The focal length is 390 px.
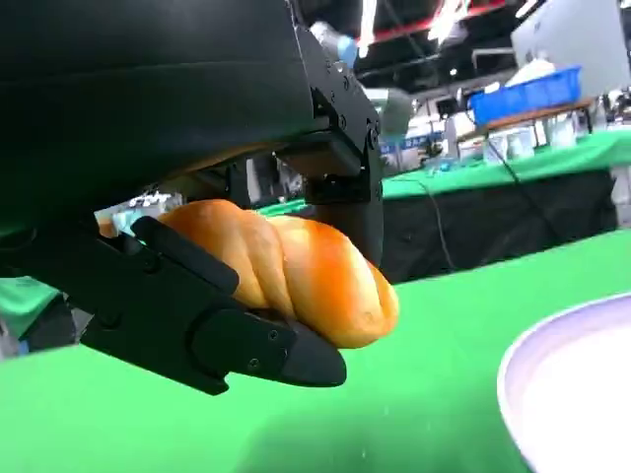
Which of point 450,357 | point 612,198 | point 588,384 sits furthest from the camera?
point 612,198

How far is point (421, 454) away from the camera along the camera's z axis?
16.7 cm

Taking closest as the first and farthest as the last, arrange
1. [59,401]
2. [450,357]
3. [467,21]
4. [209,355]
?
[209,355] → [450,357] → [59,401] → [467,21]

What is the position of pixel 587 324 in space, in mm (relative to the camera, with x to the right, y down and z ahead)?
(146, 48, 211)

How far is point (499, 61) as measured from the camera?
5.445 m

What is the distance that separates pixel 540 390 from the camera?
0.166 meters

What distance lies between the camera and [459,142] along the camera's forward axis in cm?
121.8

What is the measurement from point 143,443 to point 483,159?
3.117 ft

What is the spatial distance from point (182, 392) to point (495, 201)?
2.396 ft

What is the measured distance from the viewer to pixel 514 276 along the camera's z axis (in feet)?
1.214

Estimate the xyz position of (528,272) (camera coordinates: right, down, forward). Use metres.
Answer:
(0.199, 0.033, 0.368)

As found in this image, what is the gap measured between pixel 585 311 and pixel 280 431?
7.12 inches

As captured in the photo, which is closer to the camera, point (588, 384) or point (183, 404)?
point (588, 384)

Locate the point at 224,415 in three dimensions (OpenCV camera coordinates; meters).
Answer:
(-0.062, 0.114, 0.248)

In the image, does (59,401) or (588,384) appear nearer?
(588,384)

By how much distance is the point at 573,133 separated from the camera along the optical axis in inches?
34.20

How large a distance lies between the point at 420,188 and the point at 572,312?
639 millimetres

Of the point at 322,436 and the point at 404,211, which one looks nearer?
the point at 322,436

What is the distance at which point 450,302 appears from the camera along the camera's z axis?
0.348 meters

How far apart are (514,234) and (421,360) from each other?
26.47 inches

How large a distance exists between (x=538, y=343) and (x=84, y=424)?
1.035 feet

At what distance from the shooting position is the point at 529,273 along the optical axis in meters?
0.364

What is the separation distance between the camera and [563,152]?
0.819 metres
